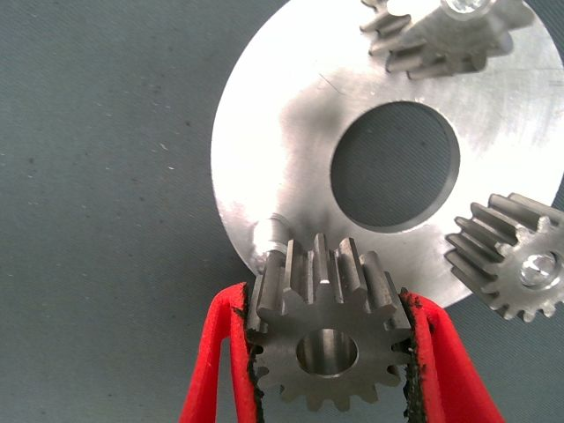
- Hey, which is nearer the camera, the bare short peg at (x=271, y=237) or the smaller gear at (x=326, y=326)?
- Should be the smaller gear.
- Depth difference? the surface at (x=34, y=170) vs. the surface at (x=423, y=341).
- by 5.4 centimeters
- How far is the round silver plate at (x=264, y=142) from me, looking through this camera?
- Approximately 12.7 centimeters.
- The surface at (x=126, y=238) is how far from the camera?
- The surface at (x=126, y=238) sits about 14.1 centimeters away.
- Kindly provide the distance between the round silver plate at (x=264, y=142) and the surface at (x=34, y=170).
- About 8.8 centimeters.
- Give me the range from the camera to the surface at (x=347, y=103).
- Estimated at 12.4 centimeters.
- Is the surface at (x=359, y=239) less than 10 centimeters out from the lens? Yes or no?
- no
